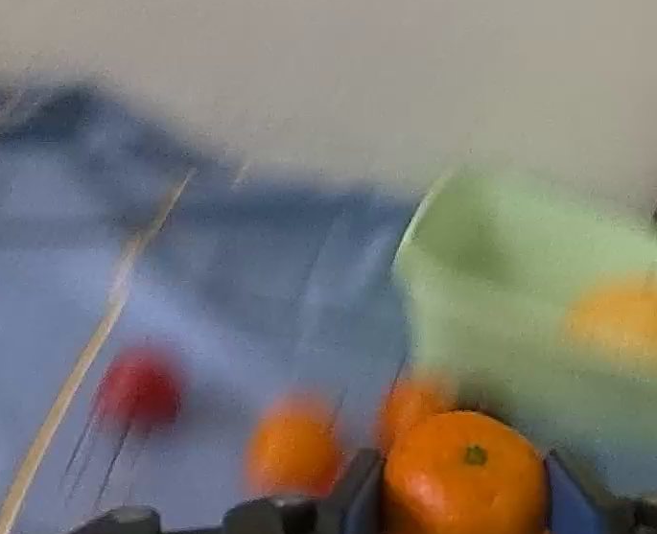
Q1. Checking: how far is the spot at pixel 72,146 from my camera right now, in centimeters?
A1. 38.0

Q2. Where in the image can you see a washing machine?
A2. Not in the image

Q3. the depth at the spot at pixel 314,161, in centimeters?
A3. 41.9

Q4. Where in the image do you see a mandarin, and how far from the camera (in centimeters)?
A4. 465,496, 12.6 cm

